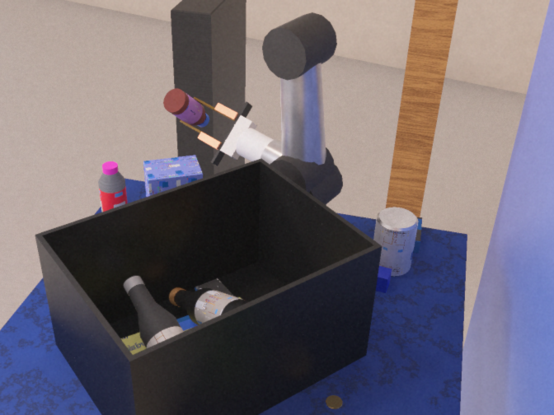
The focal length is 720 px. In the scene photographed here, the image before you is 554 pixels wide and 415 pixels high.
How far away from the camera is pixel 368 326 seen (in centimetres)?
111.8

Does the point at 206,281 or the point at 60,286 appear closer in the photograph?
the point at 60,286

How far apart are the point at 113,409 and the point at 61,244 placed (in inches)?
10.00

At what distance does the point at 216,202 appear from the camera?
120.4 cm

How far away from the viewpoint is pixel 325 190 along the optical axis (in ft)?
4.25

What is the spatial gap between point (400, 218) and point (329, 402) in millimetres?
375

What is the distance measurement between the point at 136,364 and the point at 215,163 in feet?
1.97

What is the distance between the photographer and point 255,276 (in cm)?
130.6

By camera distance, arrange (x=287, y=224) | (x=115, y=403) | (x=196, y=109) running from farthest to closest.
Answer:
(x=196, y=109)
(x=287, y=224)
(x=115, y=403)

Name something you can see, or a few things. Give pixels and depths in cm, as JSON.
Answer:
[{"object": "bottle", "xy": [185, 108], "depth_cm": 137.7}, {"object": "coin", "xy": [334, 402], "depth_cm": 107.1}]

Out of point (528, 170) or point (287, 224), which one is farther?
point (287, 224)

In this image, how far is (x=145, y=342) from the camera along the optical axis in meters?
1.06

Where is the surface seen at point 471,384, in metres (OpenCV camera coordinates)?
(0.371, 0.338, 1.376)

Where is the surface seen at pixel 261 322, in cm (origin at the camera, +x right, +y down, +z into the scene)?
(-2.0, 15.2, 94.7)

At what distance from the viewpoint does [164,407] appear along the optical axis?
909mm

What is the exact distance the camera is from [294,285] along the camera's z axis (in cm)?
95.4

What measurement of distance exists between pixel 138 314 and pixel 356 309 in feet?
1.08

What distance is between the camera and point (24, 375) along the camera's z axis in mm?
1095
